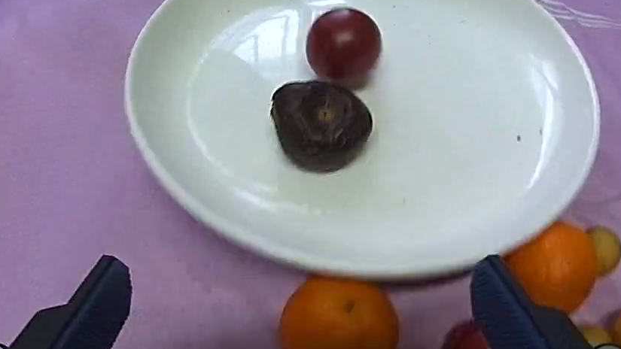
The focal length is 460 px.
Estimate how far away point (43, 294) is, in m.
0.18
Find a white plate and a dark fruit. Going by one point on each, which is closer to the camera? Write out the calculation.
White plate: at (479, 93), depth ≈ 25.2 cm
Dark fruit: at (321, 120), depth ≈ 21.1 cm
Compare the depths: 21.1 < 25.2
Answer: dark fruit
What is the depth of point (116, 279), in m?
0.10
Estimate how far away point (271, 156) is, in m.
0.23
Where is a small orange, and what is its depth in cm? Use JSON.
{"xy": [337, 331], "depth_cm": 14.8}
